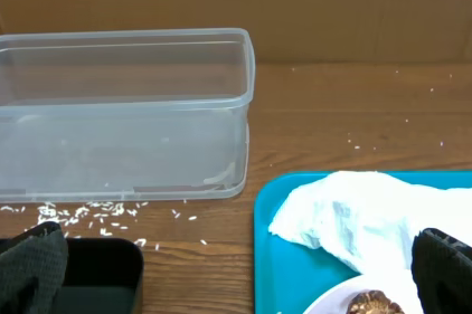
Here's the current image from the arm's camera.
1. Where would you grab the white shallow bowl at (395, 284), its left or right side, to pull it out toward the nearest side edge of the image?
right
2. Suppose a half-photo thumbnail must exclude the white napkin at (358, 213). Which half, left or right, should it show?
left
